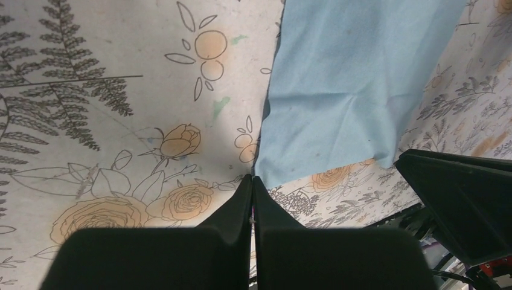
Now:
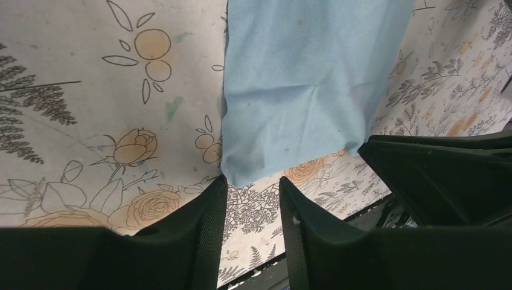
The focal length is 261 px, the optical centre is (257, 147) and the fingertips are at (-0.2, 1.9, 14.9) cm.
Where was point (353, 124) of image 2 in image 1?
[385, 135]
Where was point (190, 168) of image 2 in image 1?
[226, 165]
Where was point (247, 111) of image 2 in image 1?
[287, 115]
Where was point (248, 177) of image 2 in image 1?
[278, 179]
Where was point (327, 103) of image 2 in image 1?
[362, 112]
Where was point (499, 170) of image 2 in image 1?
out of view
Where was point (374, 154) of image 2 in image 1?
[411, 168]
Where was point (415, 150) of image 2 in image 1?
[455, 168]
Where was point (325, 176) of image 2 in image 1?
[349, 184]
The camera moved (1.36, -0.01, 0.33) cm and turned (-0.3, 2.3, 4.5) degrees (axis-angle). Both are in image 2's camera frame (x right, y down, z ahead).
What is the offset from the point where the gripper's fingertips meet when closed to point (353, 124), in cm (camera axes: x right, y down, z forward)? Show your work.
Same point in image 1: (385, 135)
Lens distortion: small
With the camera's turn undone = (385, 135) rotated by (0.3, -2.3, -4.5) degrees = (371, 124)
Disparity in x = 371 − 353 = 18 px
Pixels from centre = 371 − 257 = 114 px
Depth = (focal length × move right − pixels from centre × move ahead) ÷ disparity = (261 × 1.36 − 114 × 0.33) ÷ 18 = (354.96 − 37.62) ÷ 18 = 317.34 ÷ 18 = 17.6 cm
Right of the camera = (x − centre x) × depth ÷ focal length = (353 − 257) × 17.6 ÷ 261 = 6.5 cm
Down from the camera = (y − centre y) × depth ÷ focal length = (124 − 147) × 17.6 ÷ 261 = -1.6 cm
From the fingertips = (right, down, depth) − fingertips = (6.5, -1.6, 17.6) − (-0.2, 1.9, 14.9) = (6.7, -3.5, 2.7) cm
Between the fingers? no
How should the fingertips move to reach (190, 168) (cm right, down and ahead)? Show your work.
Same point in image 1: (226, 165)
Lens distortion: small
With the camera's turn undone = (226, 165) rotated by (0.3, -2.3, -4.5) degrees = (217, 167)
Disparity in x = 217 − 190 = 27 px
Pixels from centre = 217 − 257 = -40 px
Depth = (focal length × move right − pixels from centre × move ahead) ÷ disparity = (261 × 1.36 − (-40) × 0.33) ÷ 27 = (354.96 − (-13.2)) ÷ 27 = 368.16 ÷ 27 = 13.6 cm
Right of the camera = (x − centre x) × depth ÷ focal length = (190 − 257) × 13.6 ÷ 261 = -3.5 cm
Down from the camera = (y − centre y) × depth ÷ focal length = (168 − 147) × 13.6 ÷ 261 = 1.1 cm
From the fingertips = (right, down, depth) − fingertips = (-3.5, 1.1, 13.6) − (-0.2, 1.9, 14.9) = (-3.3, -0.8, -1.3) cm
Between the fingers? maybe
